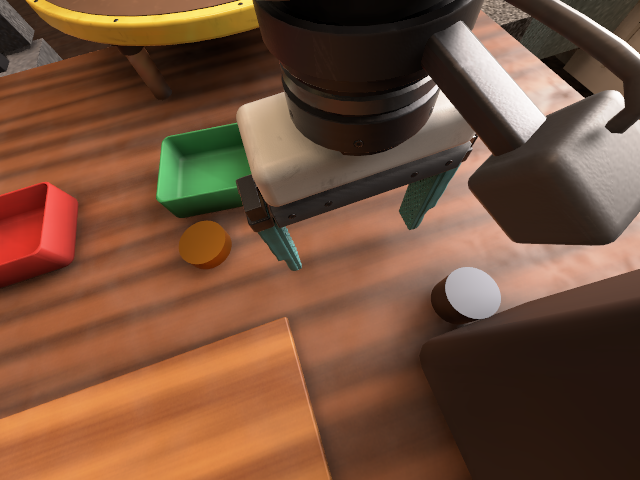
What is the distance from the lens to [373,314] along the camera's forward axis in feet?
0.839

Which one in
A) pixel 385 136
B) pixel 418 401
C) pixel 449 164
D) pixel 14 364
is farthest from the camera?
pixel 14 364

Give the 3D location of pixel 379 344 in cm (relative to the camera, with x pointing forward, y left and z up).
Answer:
(24.4, -5.6, -9.8)

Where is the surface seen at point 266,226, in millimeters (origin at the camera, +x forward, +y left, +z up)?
(158, 33, 8)

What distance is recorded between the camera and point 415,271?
270mm

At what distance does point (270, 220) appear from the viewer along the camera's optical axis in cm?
15.5

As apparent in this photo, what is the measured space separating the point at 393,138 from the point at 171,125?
40.6cm

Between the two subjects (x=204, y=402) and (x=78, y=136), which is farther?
(x=78, y=136)

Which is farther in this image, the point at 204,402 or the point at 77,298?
the point at 77,298

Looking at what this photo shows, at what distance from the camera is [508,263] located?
0.873 feet

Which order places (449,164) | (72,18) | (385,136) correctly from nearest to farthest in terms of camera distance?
(385,136)
(449,164)
(72,18)

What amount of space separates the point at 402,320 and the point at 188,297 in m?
0.222

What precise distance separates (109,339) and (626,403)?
0.358 m

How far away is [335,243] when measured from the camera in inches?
11.42

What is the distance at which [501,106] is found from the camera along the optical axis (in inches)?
2.40

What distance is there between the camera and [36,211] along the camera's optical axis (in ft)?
1.101

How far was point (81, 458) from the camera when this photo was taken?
217 millimetres

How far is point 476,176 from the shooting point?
66 mm

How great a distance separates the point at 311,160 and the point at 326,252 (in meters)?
0.185

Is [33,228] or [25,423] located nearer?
[25,423]

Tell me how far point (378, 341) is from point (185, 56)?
0.555 metres

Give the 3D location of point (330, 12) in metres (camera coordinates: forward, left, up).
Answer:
(0.065, -0.003, 0.057)

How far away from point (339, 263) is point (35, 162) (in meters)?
0.468
